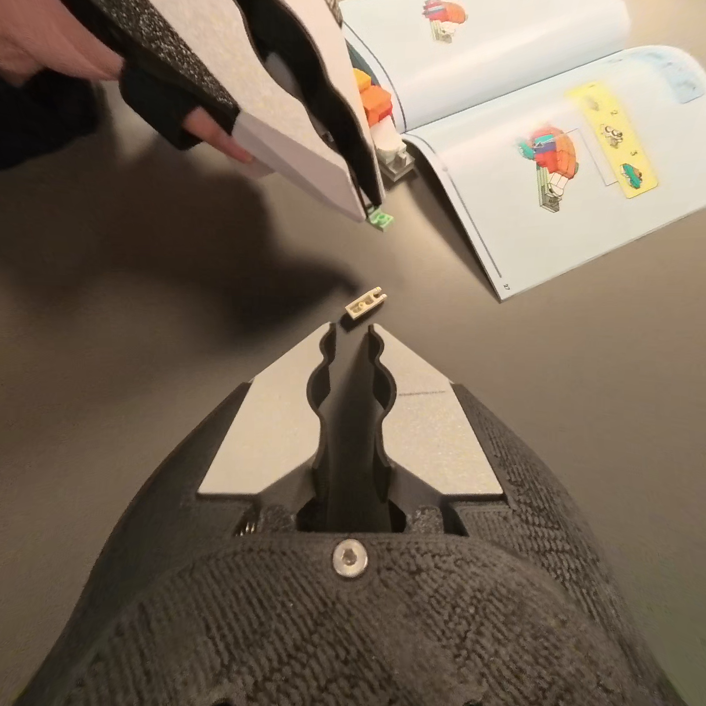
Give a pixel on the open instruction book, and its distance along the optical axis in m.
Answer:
[535, 126], 0.170 m

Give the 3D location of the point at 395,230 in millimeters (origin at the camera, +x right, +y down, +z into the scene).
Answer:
(25, -71, 170)

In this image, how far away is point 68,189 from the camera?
17.8cm

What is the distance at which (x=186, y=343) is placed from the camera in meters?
0.155

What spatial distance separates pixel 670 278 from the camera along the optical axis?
6.37 inches

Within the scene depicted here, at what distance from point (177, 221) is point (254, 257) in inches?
2.05

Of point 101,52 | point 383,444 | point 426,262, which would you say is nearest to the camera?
point 383,444

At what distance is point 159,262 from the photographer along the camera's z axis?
16.6 cm

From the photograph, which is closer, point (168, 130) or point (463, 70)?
point (168, 130)

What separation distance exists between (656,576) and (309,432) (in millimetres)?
168

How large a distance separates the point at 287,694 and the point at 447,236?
0.598 ft

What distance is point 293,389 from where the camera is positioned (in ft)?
0.305

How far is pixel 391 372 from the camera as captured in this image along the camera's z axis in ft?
0.330

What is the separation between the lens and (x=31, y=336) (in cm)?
15.6

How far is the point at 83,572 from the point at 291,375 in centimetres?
13.5

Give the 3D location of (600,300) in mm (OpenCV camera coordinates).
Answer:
(133, -28, 159)

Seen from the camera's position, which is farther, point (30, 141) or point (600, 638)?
point (30, 141)

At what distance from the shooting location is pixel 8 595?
0.127 metres
